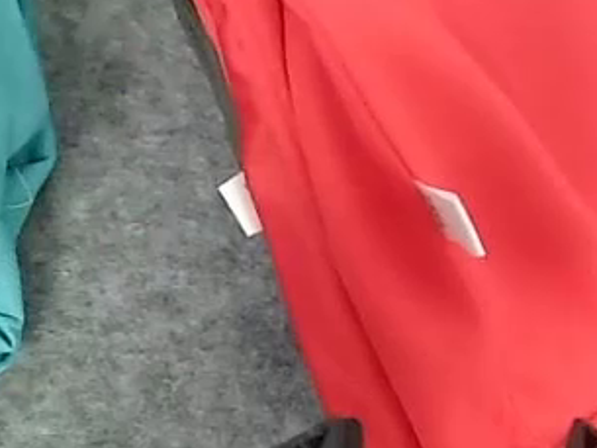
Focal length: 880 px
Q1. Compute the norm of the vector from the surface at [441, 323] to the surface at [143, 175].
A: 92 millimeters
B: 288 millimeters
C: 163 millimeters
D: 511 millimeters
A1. A

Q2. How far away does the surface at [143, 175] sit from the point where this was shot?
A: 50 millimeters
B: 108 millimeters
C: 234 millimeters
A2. C

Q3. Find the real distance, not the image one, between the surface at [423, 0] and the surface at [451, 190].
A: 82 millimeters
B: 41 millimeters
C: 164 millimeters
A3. B

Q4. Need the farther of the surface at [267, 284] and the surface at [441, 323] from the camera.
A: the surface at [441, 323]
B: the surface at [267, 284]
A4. B

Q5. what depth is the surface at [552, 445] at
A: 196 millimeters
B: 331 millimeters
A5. A

